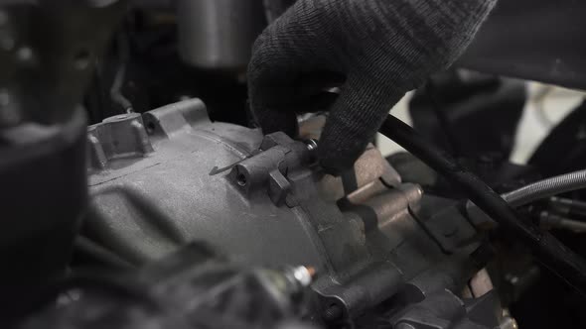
Query: Straight-line distance, the grey metal housing seen at (268,206) to the surface at (331,184)?
Result: 74 millimetres.
Query: Straight-line distance, the surface at (41,72) to the surface at (322,275)?
Result: 296 millimetres.
Query: What's the camera depth reading for the surface at (331,184)?
Result: 785 millimetres.
Query: is the surface at (41,72) more distant from the lens than the grey metal housing seen at (268,206)
Result: Nope.
Query: Distance of the surface at (179,172) from the lens?
Result: 727 millimetres.
Query: Camera distance of the surface at (322,275)?
Result: 724 millimetres.
